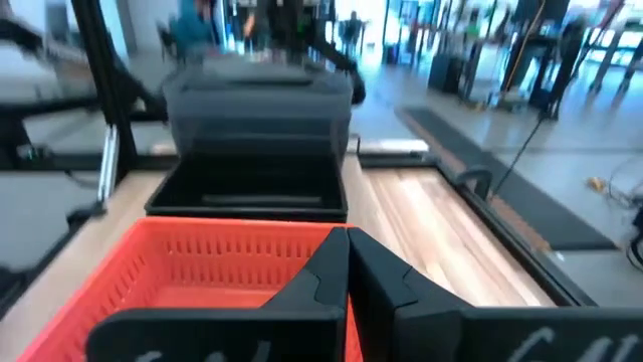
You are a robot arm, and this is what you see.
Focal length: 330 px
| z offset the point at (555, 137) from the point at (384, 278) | 3731 millimetres |
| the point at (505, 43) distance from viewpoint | 4895 millimetres |
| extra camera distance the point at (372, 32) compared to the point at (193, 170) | 5260 millimetres |
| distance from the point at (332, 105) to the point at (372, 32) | 5887 millimetres |
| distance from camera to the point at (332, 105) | 339 millimetres |
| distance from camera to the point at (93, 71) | 651 millimetres |
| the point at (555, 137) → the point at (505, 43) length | 1898 millimetres |
